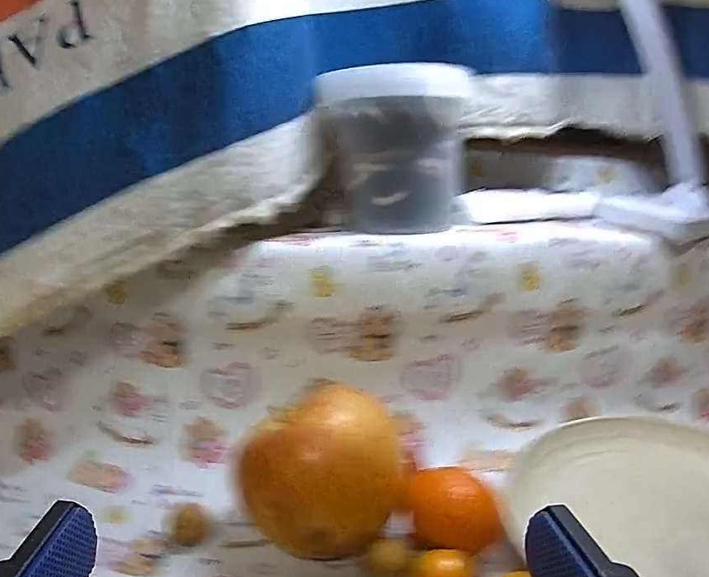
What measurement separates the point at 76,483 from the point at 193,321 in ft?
0.46

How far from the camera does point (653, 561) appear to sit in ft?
0.65

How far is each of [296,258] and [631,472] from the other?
0.25m

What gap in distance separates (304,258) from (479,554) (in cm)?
19.5

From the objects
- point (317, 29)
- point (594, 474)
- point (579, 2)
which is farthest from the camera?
point (579, 2)

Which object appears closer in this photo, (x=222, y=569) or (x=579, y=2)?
(x=222, y=569)

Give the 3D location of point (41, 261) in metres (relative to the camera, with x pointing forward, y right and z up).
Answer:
(0.251, -0.176, 0.020)

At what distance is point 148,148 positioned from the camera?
10.27 inches

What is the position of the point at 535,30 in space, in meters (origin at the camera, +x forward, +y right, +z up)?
(0.324, 0.135, 0.192)

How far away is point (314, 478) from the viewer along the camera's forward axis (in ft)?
0.66

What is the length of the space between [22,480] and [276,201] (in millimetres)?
264

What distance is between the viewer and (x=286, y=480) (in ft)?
0.66

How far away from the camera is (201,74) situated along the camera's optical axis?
26.0 cm

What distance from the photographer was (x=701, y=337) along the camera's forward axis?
0.34 m

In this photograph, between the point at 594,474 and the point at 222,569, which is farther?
the point at 594,474

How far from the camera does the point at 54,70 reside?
0.24m

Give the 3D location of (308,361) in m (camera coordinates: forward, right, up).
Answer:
(0.321, -0.029, -0.046)

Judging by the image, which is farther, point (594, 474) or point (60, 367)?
point (60, 367)

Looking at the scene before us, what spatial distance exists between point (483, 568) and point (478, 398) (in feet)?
0.44

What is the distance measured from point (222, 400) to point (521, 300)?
207 millimetres

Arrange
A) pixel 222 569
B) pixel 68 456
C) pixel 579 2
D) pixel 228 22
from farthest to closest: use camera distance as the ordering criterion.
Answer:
pixel 579 2 > pixel 68 456 > pixel 228 22 > pixel 222 569

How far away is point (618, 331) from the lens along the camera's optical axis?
33.3cm

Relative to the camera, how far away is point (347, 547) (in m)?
0.21
